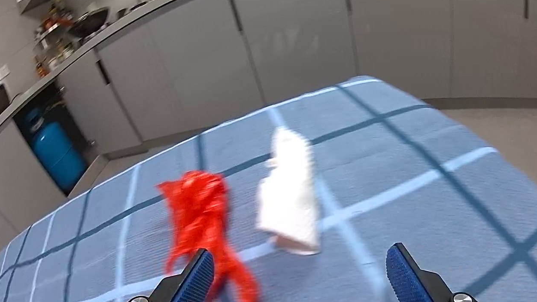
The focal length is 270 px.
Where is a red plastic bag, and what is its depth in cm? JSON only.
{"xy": [204, 224], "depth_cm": 19.7}
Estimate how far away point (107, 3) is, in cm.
120.6
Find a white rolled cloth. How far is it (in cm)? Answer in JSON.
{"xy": [290, 193], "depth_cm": 19.3}
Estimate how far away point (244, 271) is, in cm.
17.9
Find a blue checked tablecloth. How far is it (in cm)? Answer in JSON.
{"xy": [386, 164], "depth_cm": 23.6}
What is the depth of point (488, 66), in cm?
88.0
